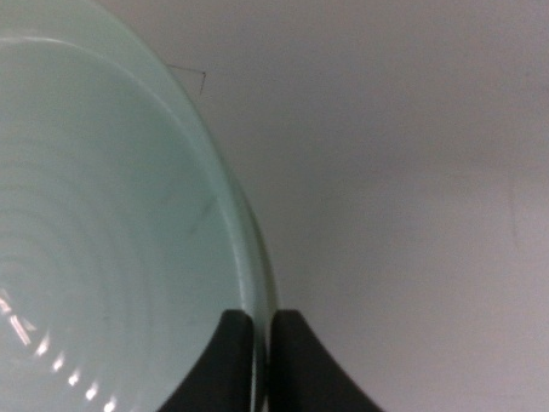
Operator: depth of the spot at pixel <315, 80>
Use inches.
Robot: 6.5 inches
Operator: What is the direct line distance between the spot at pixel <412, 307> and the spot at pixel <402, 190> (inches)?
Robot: 1.3 inches
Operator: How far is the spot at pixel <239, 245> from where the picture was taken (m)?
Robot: 0.158 meters
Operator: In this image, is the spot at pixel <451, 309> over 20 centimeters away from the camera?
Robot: no
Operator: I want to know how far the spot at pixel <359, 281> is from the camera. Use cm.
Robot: 15.9 centimeters
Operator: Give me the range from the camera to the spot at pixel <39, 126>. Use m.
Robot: 0.164 meters
